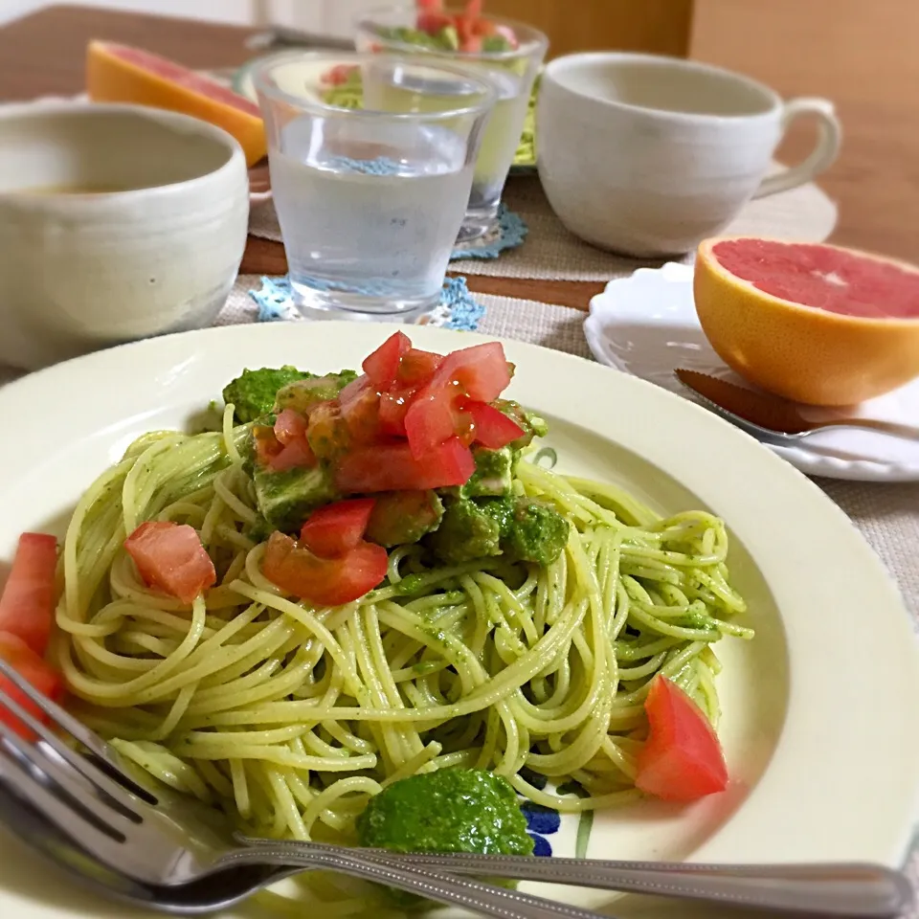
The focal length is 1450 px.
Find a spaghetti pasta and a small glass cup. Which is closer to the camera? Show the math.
Spaghetti pasta: at (381, 650), depth ≈ 40.6 cm
Small glass cup: at (370, 178), depth ≈ 51.3 cm
Compare the depths: 40.6 < 51.3
Answer: spaghetti pasta
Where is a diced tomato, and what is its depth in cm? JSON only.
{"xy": [404, 467], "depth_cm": 39.0}
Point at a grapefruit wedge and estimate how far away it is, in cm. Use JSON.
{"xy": [170, 91], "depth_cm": 59.8}
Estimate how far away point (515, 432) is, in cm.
40.2
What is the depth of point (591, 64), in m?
0.632
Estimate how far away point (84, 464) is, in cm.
43.8
